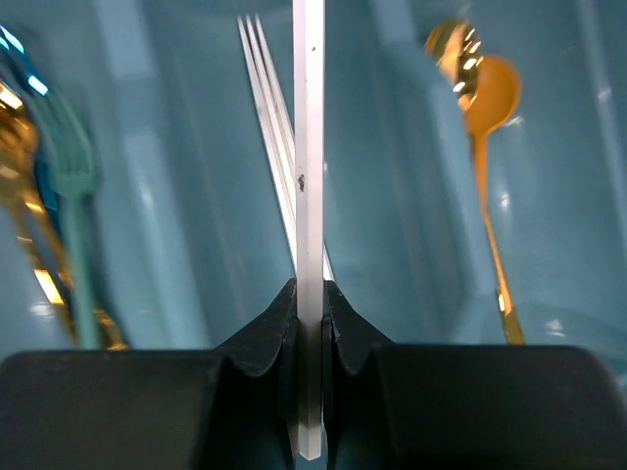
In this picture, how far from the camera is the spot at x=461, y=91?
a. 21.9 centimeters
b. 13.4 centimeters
a. 21.9 centimeters
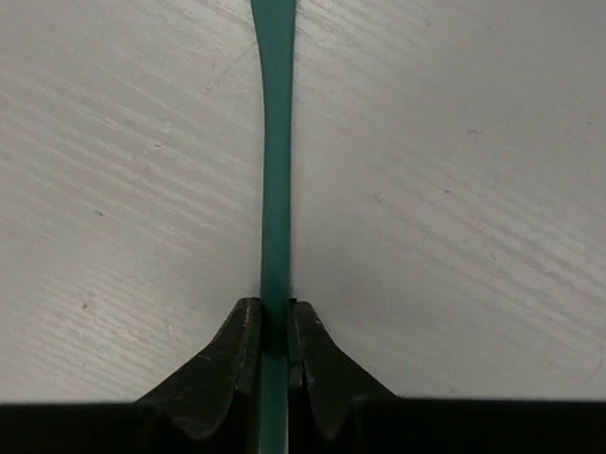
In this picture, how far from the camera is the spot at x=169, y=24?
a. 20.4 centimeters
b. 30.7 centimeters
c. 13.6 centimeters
c. 13.6 centimeters
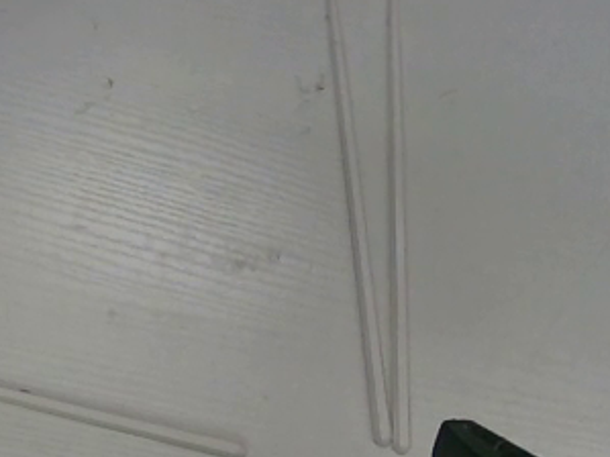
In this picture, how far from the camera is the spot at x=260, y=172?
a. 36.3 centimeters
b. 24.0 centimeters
a. 36.3 centimeters
